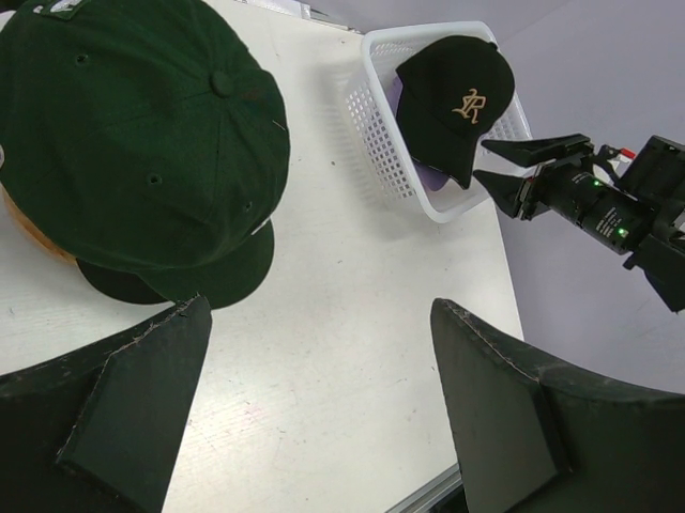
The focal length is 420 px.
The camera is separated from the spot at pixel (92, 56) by twenty-one centimetres.
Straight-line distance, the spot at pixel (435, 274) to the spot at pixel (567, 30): fifty-one centimetres.
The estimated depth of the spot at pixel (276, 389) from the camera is forty-nine centimetres.
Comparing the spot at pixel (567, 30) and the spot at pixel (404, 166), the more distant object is the spot at pixel (567, 30).
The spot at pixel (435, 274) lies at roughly sixty-nine centimetres from the camera.
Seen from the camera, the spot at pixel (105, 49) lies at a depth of twenty-one centimetres.
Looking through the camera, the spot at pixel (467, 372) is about eleven centimetres away.
